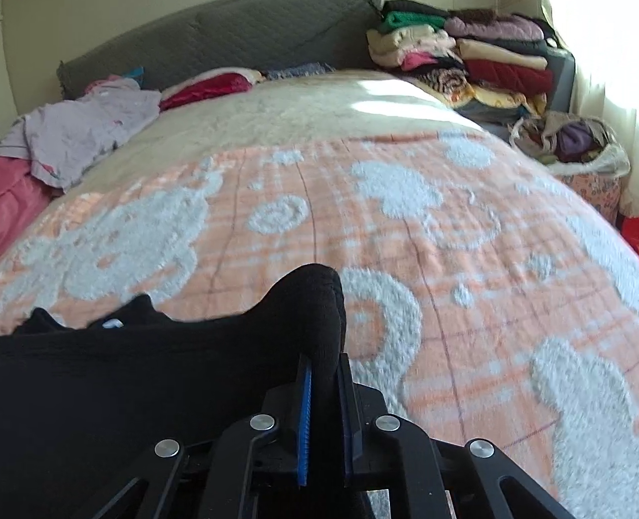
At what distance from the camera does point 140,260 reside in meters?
0.273

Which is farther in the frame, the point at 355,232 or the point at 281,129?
the point at 281,129

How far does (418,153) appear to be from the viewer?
41.1 centimetres

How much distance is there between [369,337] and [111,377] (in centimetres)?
16.9

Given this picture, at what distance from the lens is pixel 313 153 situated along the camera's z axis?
0.445m

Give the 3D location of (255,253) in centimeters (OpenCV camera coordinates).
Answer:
(-5.5, -0.6, 26.0)

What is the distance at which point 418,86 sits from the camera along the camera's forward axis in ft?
3.836

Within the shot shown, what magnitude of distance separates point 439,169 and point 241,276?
11.15 inches

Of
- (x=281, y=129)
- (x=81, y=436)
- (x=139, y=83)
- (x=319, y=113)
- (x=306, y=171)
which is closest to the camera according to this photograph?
(x=81, y=436)

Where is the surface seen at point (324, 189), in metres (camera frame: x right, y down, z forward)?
(0.005, -0.080, 0.341)

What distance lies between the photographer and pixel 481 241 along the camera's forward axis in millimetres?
245

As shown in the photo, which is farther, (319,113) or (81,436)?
(319,113)

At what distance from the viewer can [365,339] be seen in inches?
7.08

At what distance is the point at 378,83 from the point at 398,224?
930 mm

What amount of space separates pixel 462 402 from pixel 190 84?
63.71 inches

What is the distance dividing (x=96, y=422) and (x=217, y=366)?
0.091m

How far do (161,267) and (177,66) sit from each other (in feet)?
6.023

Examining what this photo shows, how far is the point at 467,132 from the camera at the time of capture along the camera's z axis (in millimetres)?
489

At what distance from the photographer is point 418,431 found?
0.229 ft

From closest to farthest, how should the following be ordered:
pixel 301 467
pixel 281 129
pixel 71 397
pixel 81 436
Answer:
pixel 301 467, pixel 81 436, pixel 71 397, pixel 281 129

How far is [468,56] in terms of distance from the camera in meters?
1.091

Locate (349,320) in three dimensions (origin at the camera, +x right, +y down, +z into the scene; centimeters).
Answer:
(1.9, 3.9, 19.2)

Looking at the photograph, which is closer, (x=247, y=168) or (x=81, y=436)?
(x=81, y=436)
